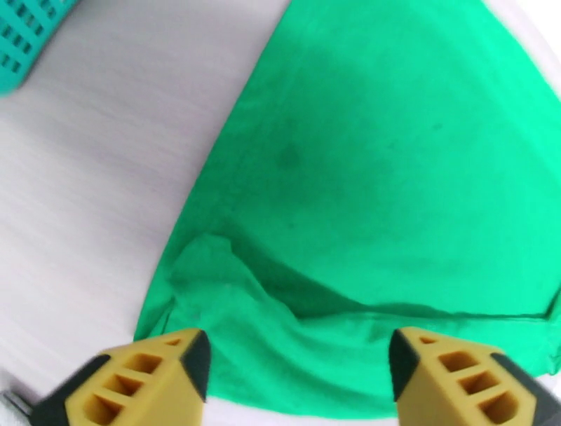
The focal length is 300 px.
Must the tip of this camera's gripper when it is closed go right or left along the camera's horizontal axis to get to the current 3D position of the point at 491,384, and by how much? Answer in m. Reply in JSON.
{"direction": "right", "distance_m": 0.049}

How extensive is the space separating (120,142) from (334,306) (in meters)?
0.130

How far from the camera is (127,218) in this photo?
0.117 meters

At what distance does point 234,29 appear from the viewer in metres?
0.122

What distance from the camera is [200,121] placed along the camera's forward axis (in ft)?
0.402

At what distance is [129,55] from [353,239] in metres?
0.144

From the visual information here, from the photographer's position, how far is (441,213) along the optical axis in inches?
6.23

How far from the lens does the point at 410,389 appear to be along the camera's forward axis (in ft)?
0.231

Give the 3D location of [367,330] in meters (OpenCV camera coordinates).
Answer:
(0.044, 0.067, 0.151)

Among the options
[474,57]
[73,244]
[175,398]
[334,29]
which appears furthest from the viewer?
[474,57]

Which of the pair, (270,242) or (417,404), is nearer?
(417,404)

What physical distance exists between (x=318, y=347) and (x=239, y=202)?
8.7 centimetres

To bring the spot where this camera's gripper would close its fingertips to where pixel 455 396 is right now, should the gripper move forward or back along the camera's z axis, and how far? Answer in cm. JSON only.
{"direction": "back", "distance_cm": 4.3}

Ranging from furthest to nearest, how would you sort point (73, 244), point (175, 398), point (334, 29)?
point (334, 29), point (73, 244), point (175, 398)

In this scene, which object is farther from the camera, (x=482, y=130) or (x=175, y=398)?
(x=482, y=130)

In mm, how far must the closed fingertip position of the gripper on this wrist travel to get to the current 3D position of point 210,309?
54

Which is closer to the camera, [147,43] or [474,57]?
[147,43]

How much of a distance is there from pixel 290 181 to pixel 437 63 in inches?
4.88

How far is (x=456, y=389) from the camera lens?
50 mm

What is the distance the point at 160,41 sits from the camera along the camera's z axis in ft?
0.373

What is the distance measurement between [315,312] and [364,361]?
0.051m

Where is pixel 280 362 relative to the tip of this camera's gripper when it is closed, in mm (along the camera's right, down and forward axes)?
(-7, 32, 49)

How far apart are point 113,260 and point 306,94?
4.67 inches

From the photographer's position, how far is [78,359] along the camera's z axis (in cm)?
11.1

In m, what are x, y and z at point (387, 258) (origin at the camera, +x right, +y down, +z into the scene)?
(0.053, 0.026, 0.150)

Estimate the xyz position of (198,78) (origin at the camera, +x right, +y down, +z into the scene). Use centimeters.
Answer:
(-4.1, -6.0, 12.1)

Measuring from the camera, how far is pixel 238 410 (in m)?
0.136
